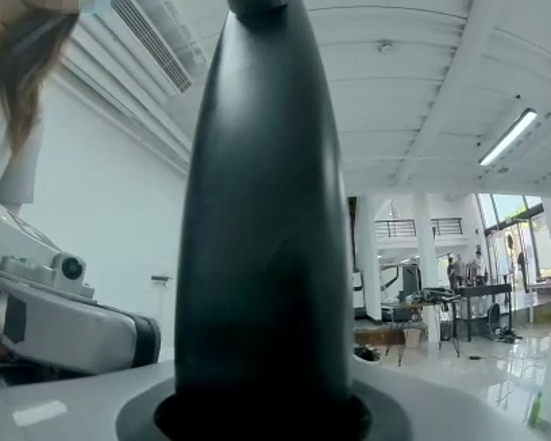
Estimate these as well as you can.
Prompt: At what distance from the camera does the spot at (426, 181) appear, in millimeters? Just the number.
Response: 3214

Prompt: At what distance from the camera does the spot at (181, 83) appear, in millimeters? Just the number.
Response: 1518

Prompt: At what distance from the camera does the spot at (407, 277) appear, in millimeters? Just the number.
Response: 3083

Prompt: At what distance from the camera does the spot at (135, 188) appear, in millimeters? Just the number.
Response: 1921

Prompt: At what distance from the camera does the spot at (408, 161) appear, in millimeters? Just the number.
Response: 2813

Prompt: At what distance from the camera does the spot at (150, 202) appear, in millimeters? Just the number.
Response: 2089

